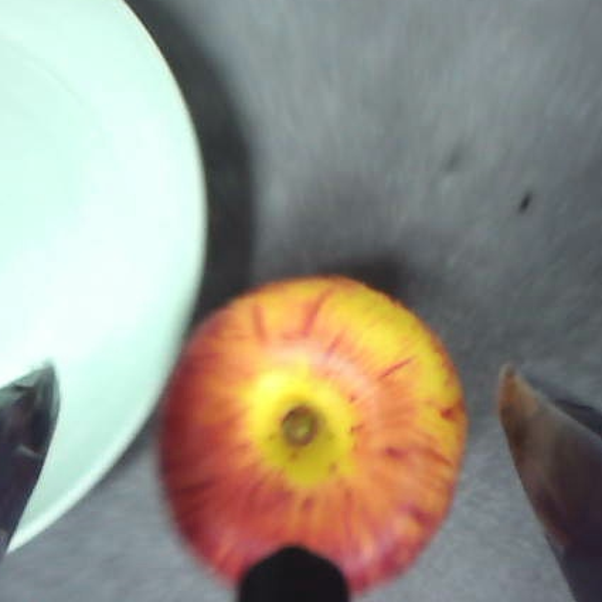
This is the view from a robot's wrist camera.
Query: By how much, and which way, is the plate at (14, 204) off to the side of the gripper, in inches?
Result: left by 3in
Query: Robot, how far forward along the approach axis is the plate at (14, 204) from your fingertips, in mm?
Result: 81mm
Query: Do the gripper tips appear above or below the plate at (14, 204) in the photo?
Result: below
